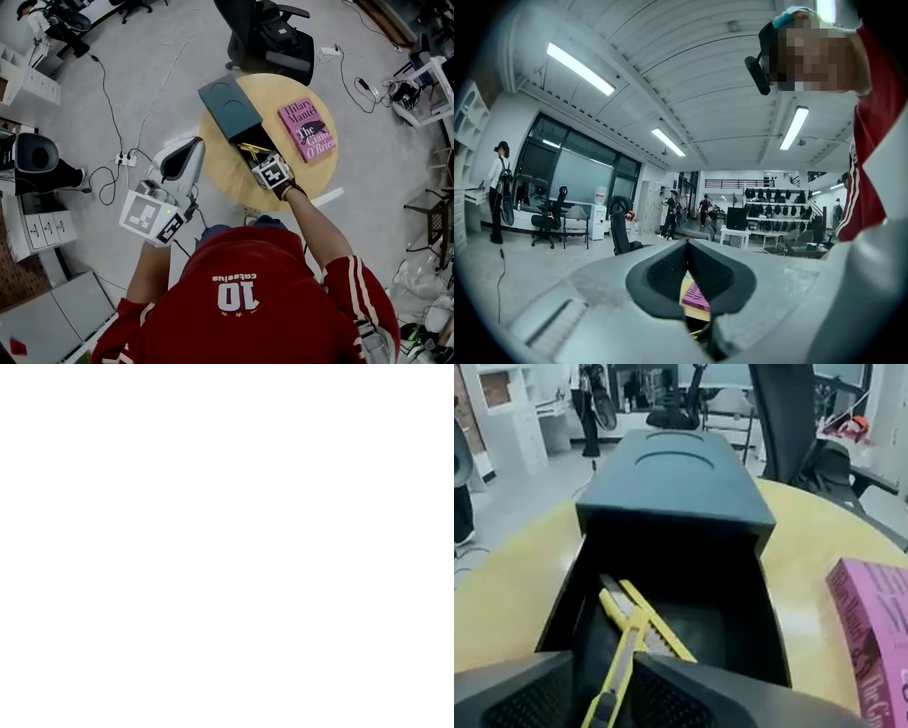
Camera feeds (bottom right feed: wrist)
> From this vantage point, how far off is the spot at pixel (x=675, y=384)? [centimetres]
Around 257.7 centimetres
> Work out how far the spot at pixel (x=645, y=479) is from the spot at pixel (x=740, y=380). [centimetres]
Around 322.5 centimetres
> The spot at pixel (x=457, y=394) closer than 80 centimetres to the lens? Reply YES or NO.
NO
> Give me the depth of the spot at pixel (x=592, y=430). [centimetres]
Around 224.2 centimetres
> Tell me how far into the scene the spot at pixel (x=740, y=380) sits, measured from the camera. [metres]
Around 2.562 metres
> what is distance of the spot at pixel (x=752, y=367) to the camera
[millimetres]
Around 493 millimetres
